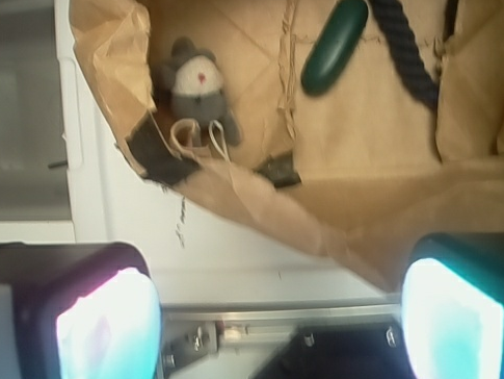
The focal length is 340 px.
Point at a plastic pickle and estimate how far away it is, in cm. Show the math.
Pixel: (336, 45)
Endpoints: (318, 37), (352, 55)
Span in pixels = √((352 - 318)² + (55 - 37)²) = 38 px
Physical span ≈ 2.6 cm
Depth = focal length × physical span / span in pixels = 340 × 2.6 / 38 = 23.3 cm
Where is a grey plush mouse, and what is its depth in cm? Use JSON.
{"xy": [200, 91], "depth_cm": 20.0}
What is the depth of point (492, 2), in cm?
22.6
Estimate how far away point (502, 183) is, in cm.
16.3
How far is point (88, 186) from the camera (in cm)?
25.8
